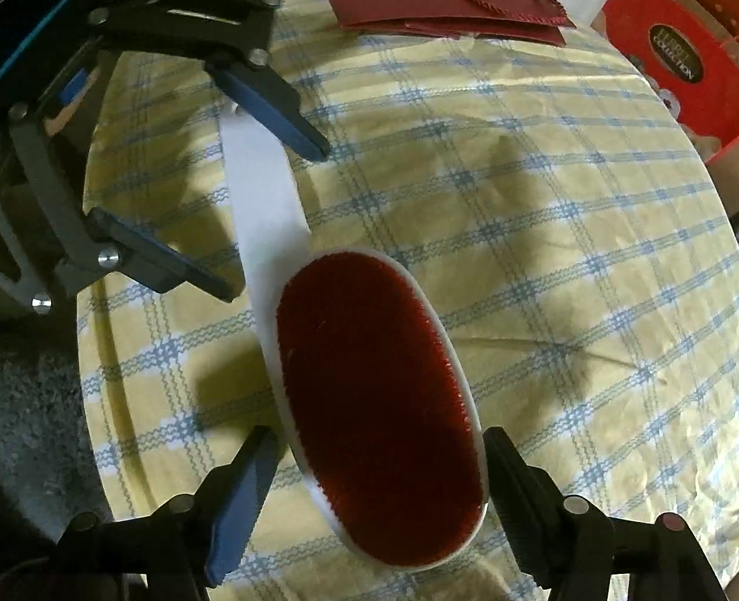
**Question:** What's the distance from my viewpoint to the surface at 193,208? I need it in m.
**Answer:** 0.141 m

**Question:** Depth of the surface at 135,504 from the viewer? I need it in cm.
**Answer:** 10.4 cm

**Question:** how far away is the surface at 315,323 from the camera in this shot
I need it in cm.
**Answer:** 10.5 cm

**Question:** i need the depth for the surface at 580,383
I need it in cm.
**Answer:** 12.9 cm

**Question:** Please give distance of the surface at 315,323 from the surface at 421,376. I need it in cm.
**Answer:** 3.4 cm

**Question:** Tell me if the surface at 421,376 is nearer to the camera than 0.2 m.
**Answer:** yes

